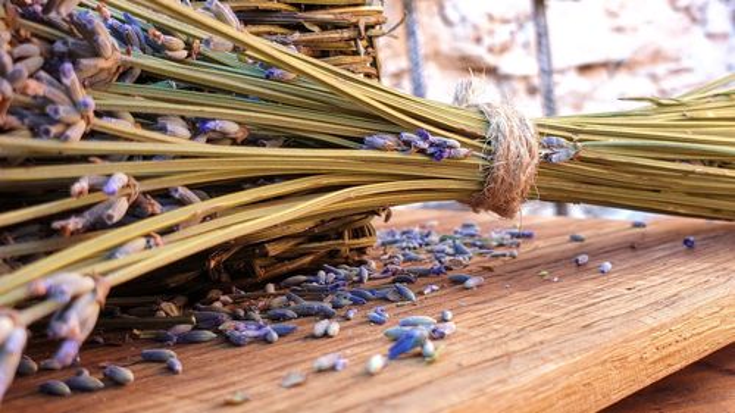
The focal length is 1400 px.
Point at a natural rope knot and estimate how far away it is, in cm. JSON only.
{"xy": [503, 155], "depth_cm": 35.4}
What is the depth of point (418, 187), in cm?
34.8
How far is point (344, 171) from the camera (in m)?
0.335
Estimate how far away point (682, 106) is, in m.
0.409
